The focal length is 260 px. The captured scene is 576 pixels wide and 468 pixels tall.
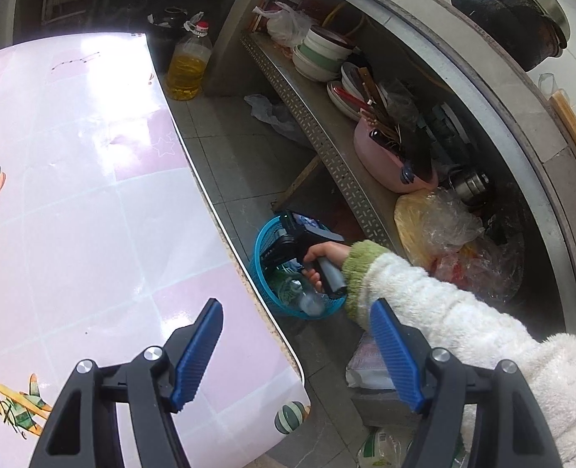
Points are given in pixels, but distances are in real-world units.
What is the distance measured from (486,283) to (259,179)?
783 mm

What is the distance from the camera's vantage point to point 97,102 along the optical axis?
0.200 m

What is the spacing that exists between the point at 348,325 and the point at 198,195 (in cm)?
74.6

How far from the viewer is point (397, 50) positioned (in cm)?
75.0

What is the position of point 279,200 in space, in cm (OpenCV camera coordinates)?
(-3.0, -11.2, 85.3)

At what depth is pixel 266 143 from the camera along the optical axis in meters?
1.021

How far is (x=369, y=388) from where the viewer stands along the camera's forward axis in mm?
647

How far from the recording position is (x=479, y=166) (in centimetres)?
62.2

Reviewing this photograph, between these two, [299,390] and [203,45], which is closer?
[299,390]

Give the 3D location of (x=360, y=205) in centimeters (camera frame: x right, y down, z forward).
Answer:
(16.5, -6.6, 56.6)

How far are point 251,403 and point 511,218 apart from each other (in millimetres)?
793

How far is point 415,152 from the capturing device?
544 mm

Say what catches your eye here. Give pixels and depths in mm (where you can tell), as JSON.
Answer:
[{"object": "perforated metal shelf", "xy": [335, 160], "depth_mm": 588}, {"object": "pink tabletop", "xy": [65, 210]}]

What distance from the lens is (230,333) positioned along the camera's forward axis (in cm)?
17.8

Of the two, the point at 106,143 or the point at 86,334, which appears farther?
the point at 106,143

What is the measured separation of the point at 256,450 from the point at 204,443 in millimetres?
41

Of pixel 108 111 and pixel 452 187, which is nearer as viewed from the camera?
pixel 108 111

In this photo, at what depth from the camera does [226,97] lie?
1041mm
